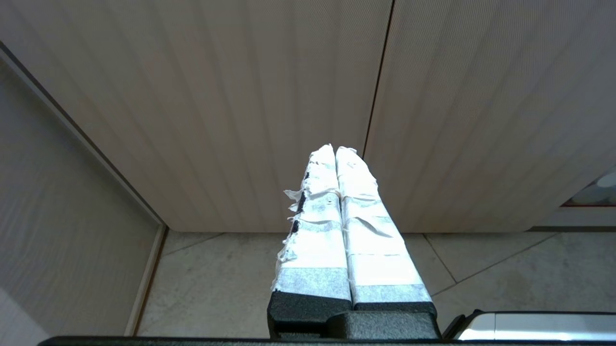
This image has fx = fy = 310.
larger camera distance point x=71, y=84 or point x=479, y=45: Point x=71, y=84
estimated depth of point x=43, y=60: 361 mm
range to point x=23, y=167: 424 mm
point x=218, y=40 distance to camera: 334 mm
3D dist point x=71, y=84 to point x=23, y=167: 144 mm
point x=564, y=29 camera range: 319 mm
